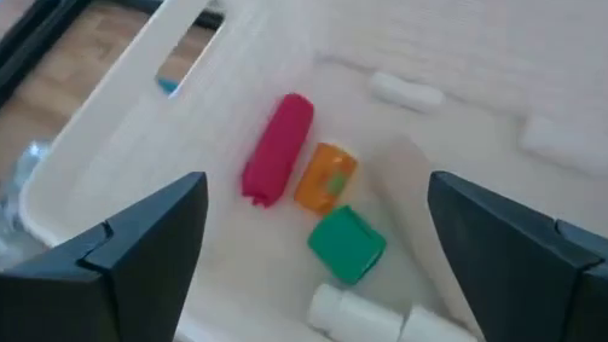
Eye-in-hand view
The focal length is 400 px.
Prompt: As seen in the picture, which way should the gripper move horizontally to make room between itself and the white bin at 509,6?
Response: left

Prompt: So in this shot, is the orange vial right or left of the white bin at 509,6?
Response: left

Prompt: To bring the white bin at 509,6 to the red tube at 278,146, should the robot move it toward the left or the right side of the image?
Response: left

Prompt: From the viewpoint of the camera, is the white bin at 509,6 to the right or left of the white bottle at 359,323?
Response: right

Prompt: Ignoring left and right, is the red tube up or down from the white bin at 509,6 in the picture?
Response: down

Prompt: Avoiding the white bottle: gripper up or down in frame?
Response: up

